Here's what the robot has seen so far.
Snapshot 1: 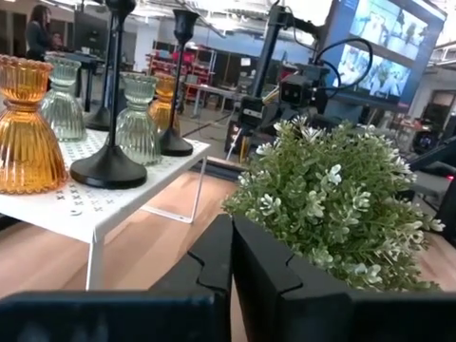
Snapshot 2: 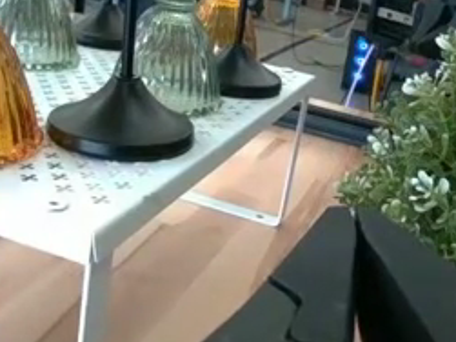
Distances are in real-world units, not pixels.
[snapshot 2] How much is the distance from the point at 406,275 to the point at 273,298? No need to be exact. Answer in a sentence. Taking depth into account, the point at 406,275 and the point at 273,298 are 2 cm apart.
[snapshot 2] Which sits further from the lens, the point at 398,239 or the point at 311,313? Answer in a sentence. Comparing how far the point at 311,313 and the point at 398,239 are from the camera, the farther is the point at 398,239.
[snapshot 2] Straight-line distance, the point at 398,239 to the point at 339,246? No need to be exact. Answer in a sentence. In the real scene, the point at 398,239 and the point at 339,246 are separated by 1 cm, point to point.
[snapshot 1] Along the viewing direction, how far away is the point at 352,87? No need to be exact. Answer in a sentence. The distance between the lens and the point at 352,87 is 103 cm.
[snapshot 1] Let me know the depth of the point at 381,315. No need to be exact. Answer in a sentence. Seen from the camera, the point at 381,315 lies at a depth of 4 cm.
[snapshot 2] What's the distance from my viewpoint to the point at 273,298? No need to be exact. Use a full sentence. The camera's distance to the point at 273,298 comes out to 7 cm.
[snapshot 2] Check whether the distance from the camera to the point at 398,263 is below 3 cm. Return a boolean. false
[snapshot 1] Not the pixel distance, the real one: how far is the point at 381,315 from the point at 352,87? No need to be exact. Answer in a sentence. The real-world distance between the point at 381,315 and the point at 352,87 is approximately 111 cm.
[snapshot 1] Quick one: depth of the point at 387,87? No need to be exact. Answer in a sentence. Along the camera's viewing axis, the point at 387,87 is 113 cm out.
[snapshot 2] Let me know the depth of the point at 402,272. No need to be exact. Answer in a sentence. Measured from the camera, the point at 402,272 is 8 cm away.
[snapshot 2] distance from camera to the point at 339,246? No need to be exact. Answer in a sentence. Along the camera's viewing axis, the point at 339,246 is 9 cm out.
